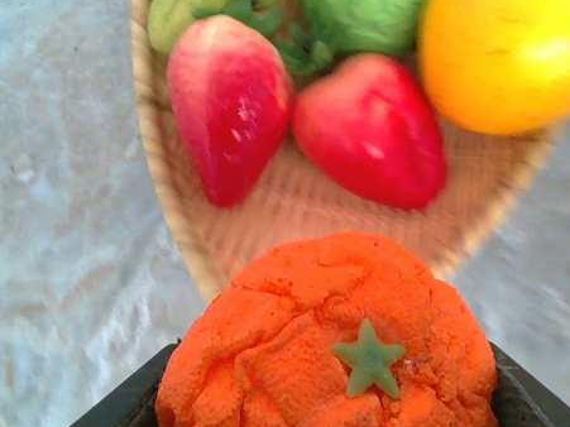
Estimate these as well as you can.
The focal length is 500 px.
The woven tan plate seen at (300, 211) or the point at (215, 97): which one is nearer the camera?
point at (215, 97)
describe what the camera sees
A wrinkled orange fake fruit with a green star-shaped stem mark sits at the gripper in front of a woven basket holding red, green and yellow-orange fruits, on a mottled grey surface.
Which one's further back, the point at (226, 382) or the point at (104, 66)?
point at (104, 66)
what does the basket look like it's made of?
Woven bamboo or wicker
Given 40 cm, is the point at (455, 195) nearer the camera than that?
Yes
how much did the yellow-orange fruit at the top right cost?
Can't tell its price from a photo.
